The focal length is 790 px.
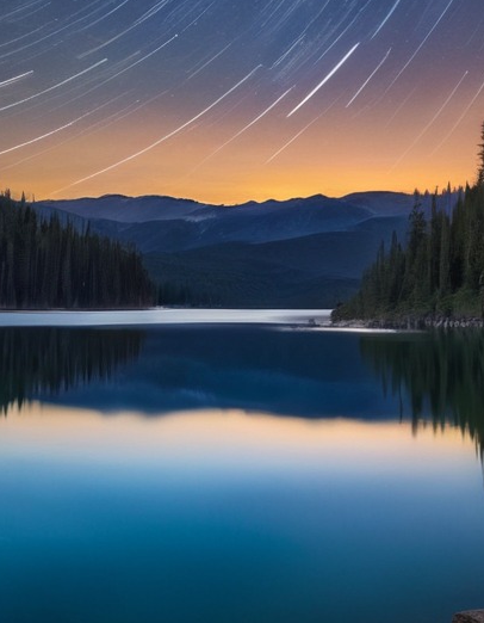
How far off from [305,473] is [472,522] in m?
6.73

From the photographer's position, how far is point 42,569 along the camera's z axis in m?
14.7

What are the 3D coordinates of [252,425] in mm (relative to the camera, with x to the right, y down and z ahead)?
(455, 4119, 30887)

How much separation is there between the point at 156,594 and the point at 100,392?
2896 centimetres

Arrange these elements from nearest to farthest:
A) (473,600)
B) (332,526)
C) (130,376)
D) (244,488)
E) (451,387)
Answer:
(473,600)
(332,526)
(244,488)
(451,387)
(130,376)

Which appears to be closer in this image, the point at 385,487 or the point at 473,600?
the point at 473,600

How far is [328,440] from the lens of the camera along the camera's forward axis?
26.5 meters

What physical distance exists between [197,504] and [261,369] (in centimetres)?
3503

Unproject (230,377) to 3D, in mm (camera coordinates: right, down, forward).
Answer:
(-581, 3805, 49553)

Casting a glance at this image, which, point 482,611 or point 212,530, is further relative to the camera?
point 212,530

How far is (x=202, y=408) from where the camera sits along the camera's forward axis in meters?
35.9

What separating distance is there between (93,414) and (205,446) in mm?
8656

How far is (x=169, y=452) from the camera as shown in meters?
25.8

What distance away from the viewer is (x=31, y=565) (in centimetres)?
1508

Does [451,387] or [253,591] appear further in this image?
[451,387]

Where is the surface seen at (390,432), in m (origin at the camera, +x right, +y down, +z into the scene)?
(5.01, 3.93, 27.21)

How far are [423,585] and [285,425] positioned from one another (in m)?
17.7

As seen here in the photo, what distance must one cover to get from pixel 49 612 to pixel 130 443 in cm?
1516

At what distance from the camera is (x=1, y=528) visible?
17748 mm

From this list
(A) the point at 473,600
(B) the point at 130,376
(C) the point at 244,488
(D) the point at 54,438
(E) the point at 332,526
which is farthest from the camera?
(B) the point at 130,376

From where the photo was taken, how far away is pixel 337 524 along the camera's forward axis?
55.3 feet

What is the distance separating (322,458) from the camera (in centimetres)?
2376

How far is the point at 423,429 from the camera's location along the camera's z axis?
27.2 metres
